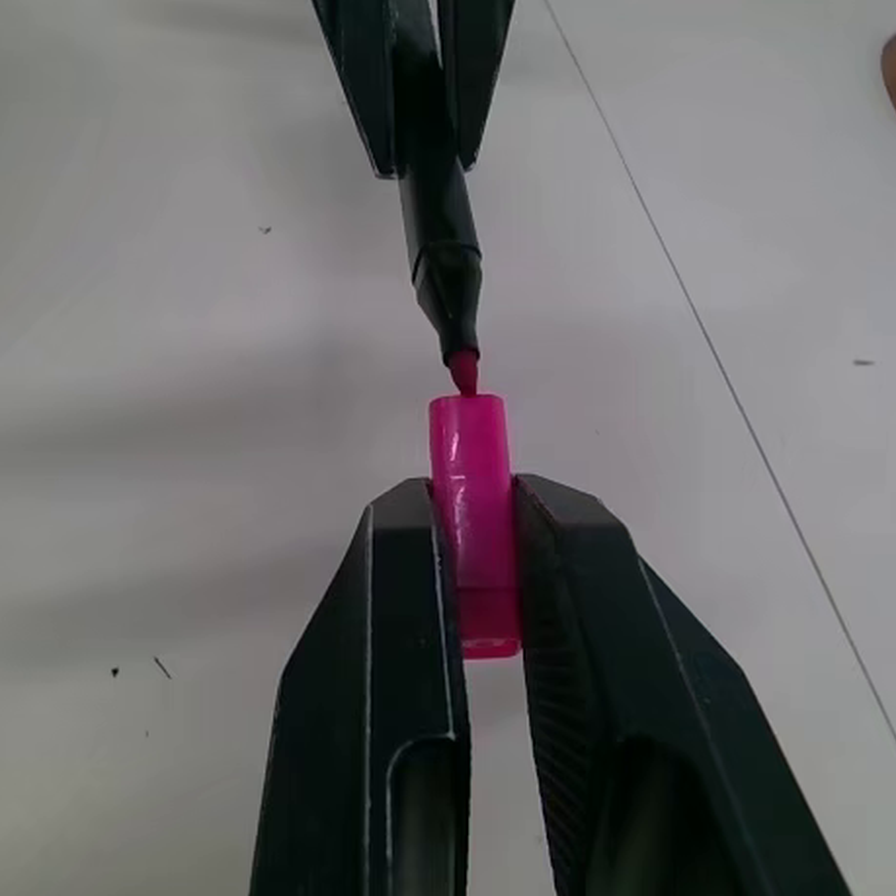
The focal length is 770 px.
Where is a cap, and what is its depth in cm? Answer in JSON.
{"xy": [473, 518], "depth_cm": 9.5}
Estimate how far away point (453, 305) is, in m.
0.113
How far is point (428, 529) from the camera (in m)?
0.081
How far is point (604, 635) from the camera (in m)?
0.065
